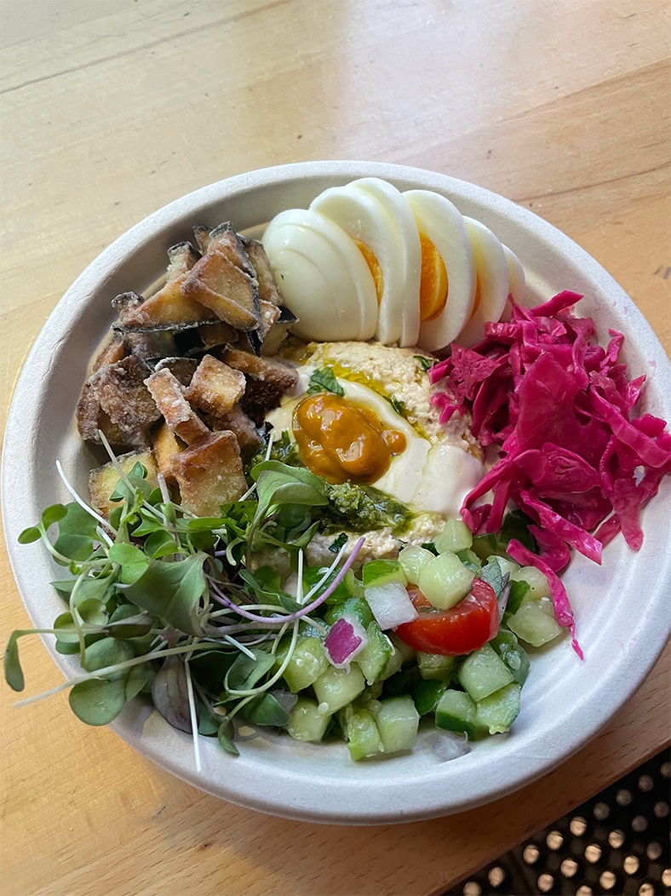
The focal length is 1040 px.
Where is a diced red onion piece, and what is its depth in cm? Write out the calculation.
Pixel: (345, 640)
Edge pixels: (335, 667), (355, 617)
Size in pixels = √((355 − 335)² + (667 − 617)²) = 54 px
Real size ≈ 1.4 cm
Depth = focal length × real size / size in pixels = 1040 × 1.4 / 54 = 27.0 cm
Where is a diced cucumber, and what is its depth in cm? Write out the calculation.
Pixel: (444, 581)
Edge pixels: (433, 605), (455, 554)
Size in pixels = √((455 − 433)² + (605 − 554)²) = 56 px
Real size ≈ 1.5 cm
Depth = focal length × real size / size in pixels = 1040 × 1.5 / 56 = 27.9 cm
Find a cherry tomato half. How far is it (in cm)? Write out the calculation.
Pixel: (452, 623)
Edge pixels: (398, 636), (498, 610)
Size in pixels = √((498 − 398)² + (636 − 610)²) = 103 px
Real size ≈ 2.6 cm
Depth = focal length × real size / size in pixels = 1040 × 2.6 / 103 = 26.3 cm
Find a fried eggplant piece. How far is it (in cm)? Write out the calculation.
Pixel: (226, 280)
Edge pixels: (211, 231), (240, 329)
Size in pixels = √((240 − 211)² + (329 − 231)²) = 102 px
Real size ≈ 2.9 cm
Depth = focal length × real size / size in pixels = 1040 × 2.9 / 102 = 29.6 cm
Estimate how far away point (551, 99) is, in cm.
38.7
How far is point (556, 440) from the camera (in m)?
0.308
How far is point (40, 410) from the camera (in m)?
0.287
